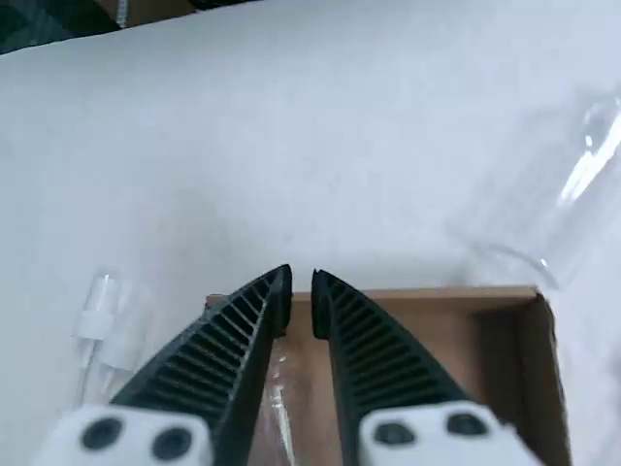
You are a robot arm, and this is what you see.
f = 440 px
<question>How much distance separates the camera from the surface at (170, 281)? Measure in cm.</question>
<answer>about 28.7 centimetres</answer>
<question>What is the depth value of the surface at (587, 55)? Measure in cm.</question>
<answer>about 25.7 centimetres</answer>
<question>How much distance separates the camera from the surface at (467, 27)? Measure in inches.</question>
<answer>about 11.1 inches</answer>
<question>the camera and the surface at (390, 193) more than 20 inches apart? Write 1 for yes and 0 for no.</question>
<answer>0</answer>
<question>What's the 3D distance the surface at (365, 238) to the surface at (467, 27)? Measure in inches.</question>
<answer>about 5.9 inches</answer>
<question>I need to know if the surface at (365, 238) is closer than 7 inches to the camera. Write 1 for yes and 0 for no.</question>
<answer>0</answer>
